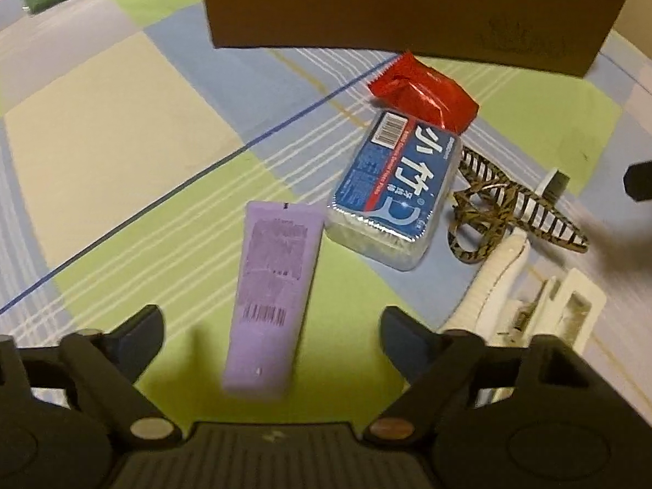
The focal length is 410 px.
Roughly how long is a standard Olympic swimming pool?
An Olympic swimming pool is 50 metres long.
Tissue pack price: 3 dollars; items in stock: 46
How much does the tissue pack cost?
3 dollars
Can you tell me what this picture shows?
A dark gripper is held over a table with a checked, multicoloured cloth, where a purple tube, a blue-labelled package, a shiny red packet, a striped hair clip and some white items lie near a brown box.
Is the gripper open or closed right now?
The gripper is open.
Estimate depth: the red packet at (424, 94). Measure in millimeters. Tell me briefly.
246 millimeters from the camera.
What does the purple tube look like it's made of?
Soft plastic
